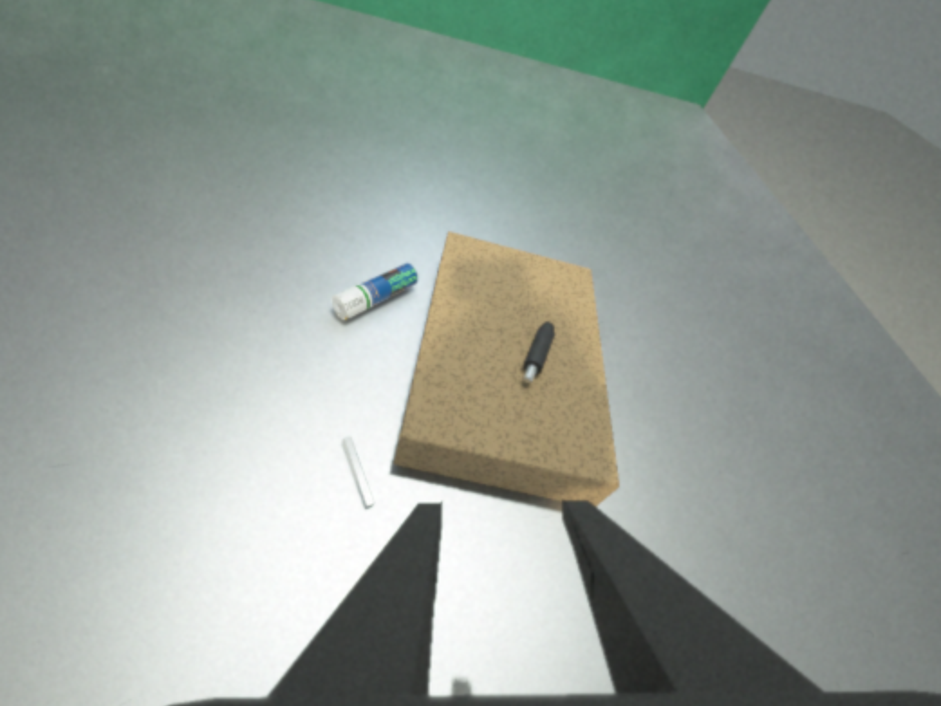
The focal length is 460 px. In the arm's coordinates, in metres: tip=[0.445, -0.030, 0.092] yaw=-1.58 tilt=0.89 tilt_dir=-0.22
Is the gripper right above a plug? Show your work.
Plug: pixel (539, 351)
Where the gripper would land if lowered straight down: (430, 599)
Gap right in the picture ≈ 0.054 m
Gap up in the picture ≈ 0.125 m
Picture right, in the arm's axes = (cos(yaw), sin(yaw)) = (cos(-1.58), sin(-1.58)) = (-0.009, -1.000)
Picture up, in the arm's axes = (-sin(yaw), cos(yaw)) = (1.000, -0.009)
Move = gap right * picture right + gap up * picture up = 0.054 * (-0.009, -1.000) + 0.125 * (1.000, -0.009) = (0.125, -0.055) m
Goal = tip + move = (0.445, -0.030) + (0.125, -0.055) = (0.570, -0.085) m
Length of the move = sqrt(0.125^2 + (-0.055)^2) = 0.137 m
Lined up (within 0.02 m)? 0.137 >= 0.02, so no
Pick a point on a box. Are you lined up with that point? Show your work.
Box: pixel (488, 389)
Where the gripper would land if lowered straight down: (430, 599)
Gap right in the picture ≈ 0.024 m
Gap up in the picture ≈ 0.100 m
Picture right, in the arm's axes = (cos(yaw), sin(yaw)) = (cos(-1.58), sin(-1.58)) = (-0.009, -1.000)
Picture up, in the arm's axes = (-sin(yaw), cos(yaw)) = (1.000, -0.009)
Move = gap right * picture right + gap up * picture up = 0.024 * (-0.009, -1.000) + 0.100 * (1.000, -0.009) = (0.100, -0.025) m
Goal = tip + move = (0.445, -0.030) + (0.100, -0.025) = (0.545, -0.055) m
Length of the move = sqrt(0.100^2 + (-0.025)^2) = 0.103 m
Lined up (within 0.02 m)? 0.103 >= 0.02, so no
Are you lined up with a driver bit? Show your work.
Driver bit: pixel (358, 472)
Where the gripper would land if lowered straight down: (430, 599)
Gap right in the picture ≈ -0.043 m
Gap up in the picture ≈ 0.056 m
Picture right, in the arm's axes = (cos(yaw), sin(yaw)) = (cos(-1.58), sin(-1.58)) = (-0.009, -1.000)
Picture up, in the arm's axes = (-sin(yaw), cos(yaw)) = (1.000, -0.009)
Move = gap right * picture right + gap up * picture up = -0.043 * (-0.009, -1.000) + 0.056 * (1.000, -0.009) = (0.056, 0.042) m
Goal = tip + move = (0.445, -0.030) + (0.056, 0.042) = (0.501, 0.012) m
Length of the move = sqrt(0.056^2 + 0.042^2) = 0.070 m
Lined up (within 0.02 m)? 0.070 >= 0.02, so no
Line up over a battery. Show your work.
Battery: pixel (374, 291)
Where the gripper would land if lowered straight down: (430, 599)
Gap right in the picture ≈ -0.052 m
Gap up in the picture ≈ 0.180 m
Picture right, in the arm's axes = (cos(yaw), sin(yaw)) = (cos(-1.58), sin(-1.58)) = (-0.009, -1.000)
Picture up, in the arm's axes = (-sin(yaw), cos(yaw)) = (1.000, -0.009)
Move = gap right * picture right + gap up * picture up = -0.052 * (-0.009, -1.000) + 0.180 * (1.000, -0.009) = (0.180, 0.050) m
Goal = tip + move = (0.445, -0.030) + (0.180, 0.050) = (0.625, 0.020) m
Length of the move = sqrt(0.180^2 + 0.050^2) = 0.187 m
Already lined up (within 0.02 m)? 0.187 >= 0.02, so no
